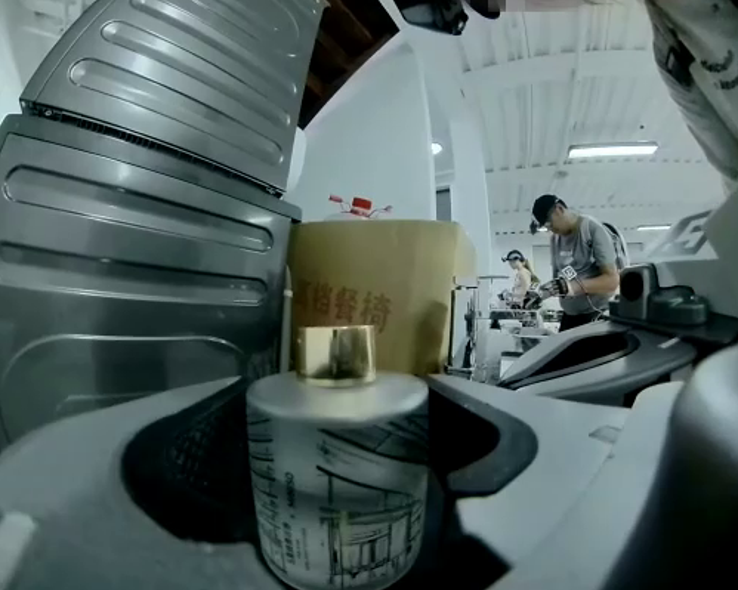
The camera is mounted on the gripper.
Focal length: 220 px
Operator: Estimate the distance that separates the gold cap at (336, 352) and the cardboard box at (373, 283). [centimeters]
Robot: approx. 45.9cm
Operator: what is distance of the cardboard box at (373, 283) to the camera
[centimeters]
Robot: approx. 53.5cm
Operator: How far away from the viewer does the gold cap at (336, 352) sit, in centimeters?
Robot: approx. 7.9cm
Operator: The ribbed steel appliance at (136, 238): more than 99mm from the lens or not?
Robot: yep
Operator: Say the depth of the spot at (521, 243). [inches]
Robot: approx. 213.0in
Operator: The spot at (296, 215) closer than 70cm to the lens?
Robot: yep
